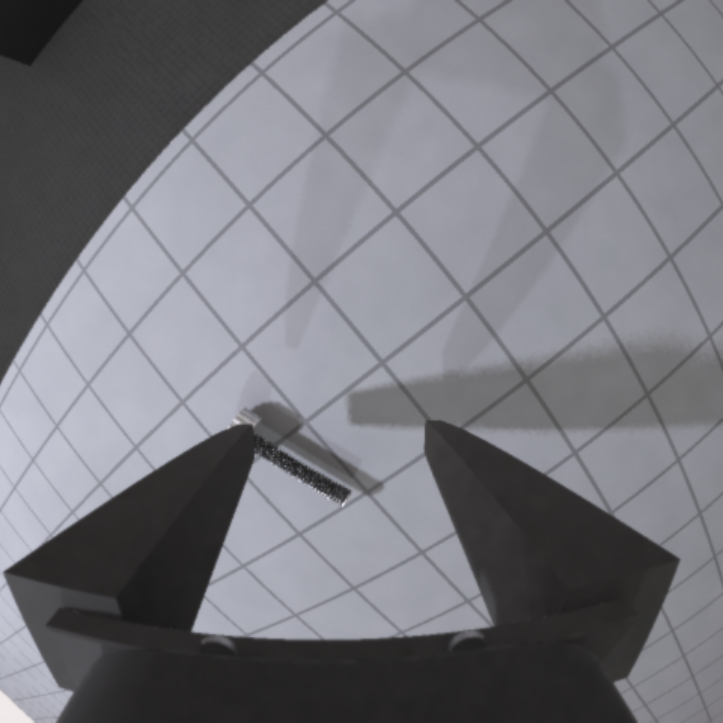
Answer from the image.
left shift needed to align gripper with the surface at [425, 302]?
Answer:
Nope.
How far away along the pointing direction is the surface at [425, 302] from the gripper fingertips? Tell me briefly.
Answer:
Around 0.9 inches to go.
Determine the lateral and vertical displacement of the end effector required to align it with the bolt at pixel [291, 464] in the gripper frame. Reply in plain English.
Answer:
Needs 0.9 inches left and 0.9 inches down to point at the bolt at pixel [291, 464].
